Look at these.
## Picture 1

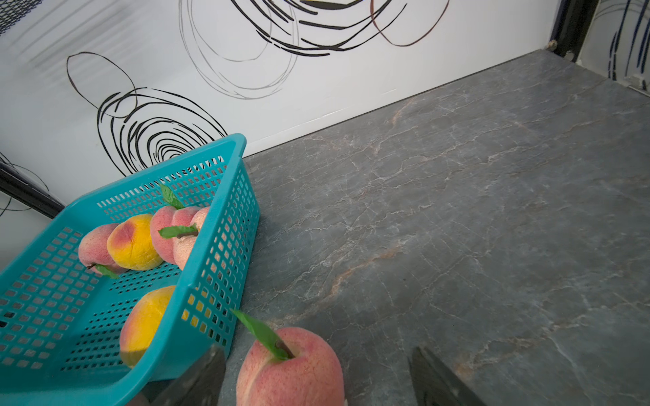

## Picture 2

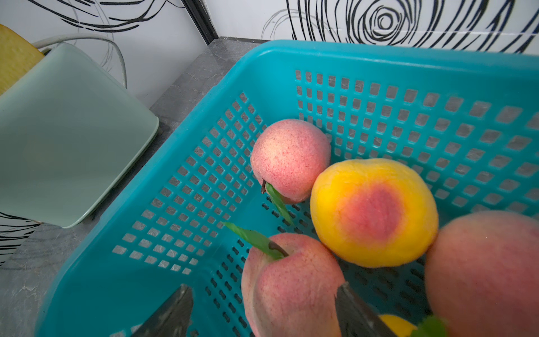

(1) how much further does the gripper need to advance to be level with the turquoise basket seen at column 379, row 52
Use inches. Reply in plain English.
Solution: Only counting the approach direction, the turquoise basket seen at column 379, row 52 is forward of the fingertip plane by 2.9 inches.
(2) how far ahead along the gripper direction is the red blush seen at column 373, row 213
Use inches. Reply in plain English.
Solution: The axial distance from the jaws to the red blush seen at column 373, row 213 is 1.0 inches.
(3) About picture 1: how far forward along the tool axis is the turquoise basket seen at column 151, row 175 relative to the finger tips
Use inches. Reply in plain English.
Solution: The approach depth from the fingertips to the turquoise basket seen at column 151, row 175 is about 10.1 inches.
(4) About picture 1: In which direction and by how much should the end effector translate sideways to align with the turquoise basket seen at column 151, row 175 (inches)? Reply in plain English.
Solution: Laterally, the turquoise basket seen at column 151, row 175 lies away from the gripper tips by 10.0 inches left.
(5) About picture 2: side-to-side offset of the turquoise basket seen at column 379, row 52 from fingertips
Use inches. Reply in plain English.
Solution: The arm's lateral step to align the jaws with the turquoise basket seen at column 379, row 52 is 2.8 inches right.
